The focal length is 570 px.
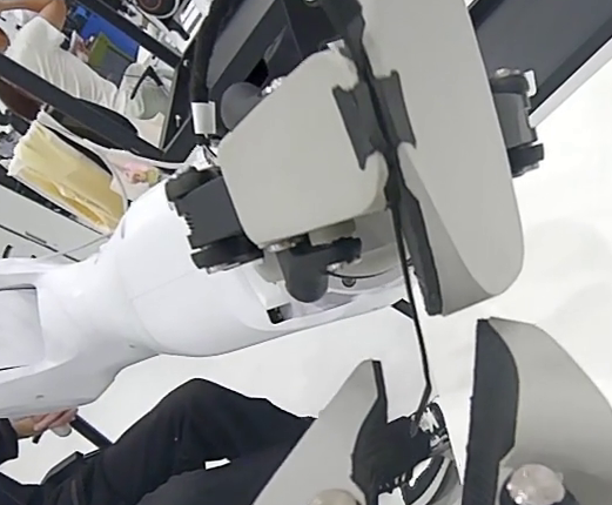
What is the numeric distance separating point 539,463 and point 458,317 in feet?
1.22

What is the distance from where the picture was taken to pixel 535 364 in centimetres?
9.2

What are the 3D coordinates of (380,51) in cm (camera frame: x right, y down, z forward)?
(1.0, -2.9, 8.5)

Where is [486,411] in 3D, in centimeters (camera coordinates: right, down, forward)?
(3.0, 2.8, 9.5)

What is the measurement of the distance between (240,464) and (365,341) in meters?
0.62

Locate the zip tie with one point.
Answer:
(418,331)

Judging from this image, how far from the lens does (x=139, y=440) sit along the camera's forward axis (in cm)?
118.4

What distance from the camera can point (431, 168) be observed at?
0.09 metres

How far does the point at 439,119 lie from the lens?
88 millimetres

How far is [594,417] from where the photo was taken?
0.268ft

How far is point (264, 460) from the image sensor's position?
3.336ft

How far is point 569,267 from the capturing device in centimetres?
36.9

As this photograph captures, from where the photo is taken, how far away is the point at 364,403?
107mm

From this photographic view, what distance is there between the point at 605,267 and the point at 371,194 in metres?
0.31
